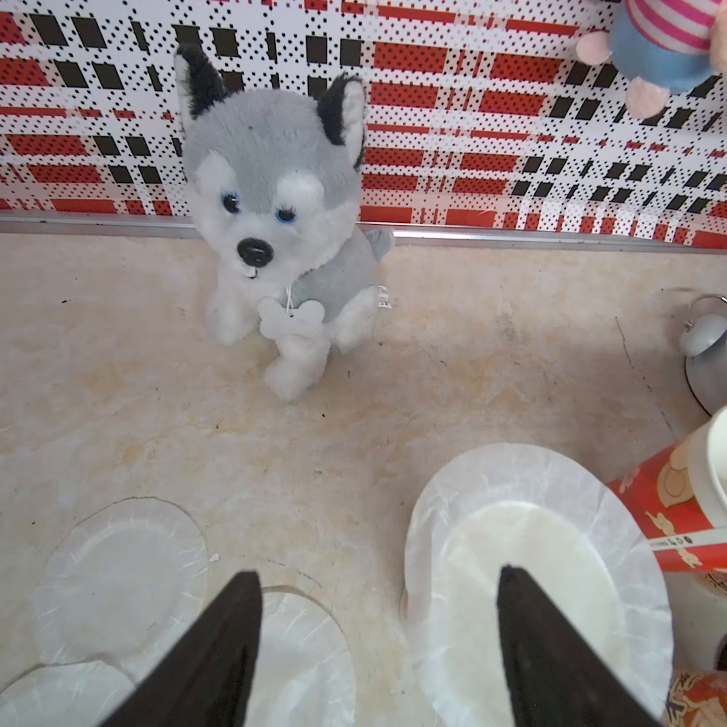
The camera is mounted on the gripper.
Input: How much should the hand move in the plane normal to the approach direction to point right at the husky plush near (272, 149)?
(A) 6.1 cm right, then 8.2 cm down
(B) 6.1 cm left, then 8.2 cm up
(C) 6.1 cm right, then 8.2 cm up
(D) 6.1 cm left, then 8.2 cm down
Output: (B) 6.1 cm left, then 8.2 cm up
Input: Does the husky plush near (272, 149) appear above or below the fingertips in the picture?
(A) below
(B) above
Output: (B) above
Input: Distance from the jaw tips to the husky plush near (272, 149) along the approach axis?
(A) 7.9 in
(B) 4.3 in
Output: (A) 7.9 in
